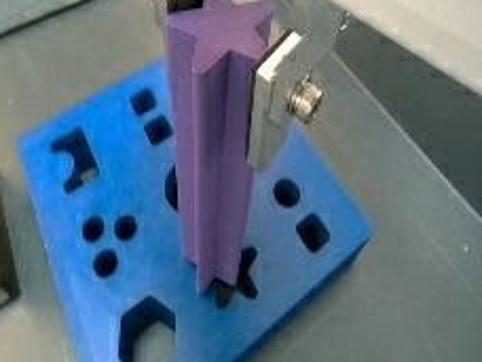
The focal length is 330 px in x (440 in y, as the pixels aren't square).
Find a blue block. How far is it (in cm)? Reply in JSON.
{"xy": [108, 157], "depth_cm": 29.8}
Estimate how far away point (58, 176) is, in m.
0.290
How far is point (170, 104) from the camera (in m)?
0.326
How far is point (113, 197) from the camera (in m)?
0.280
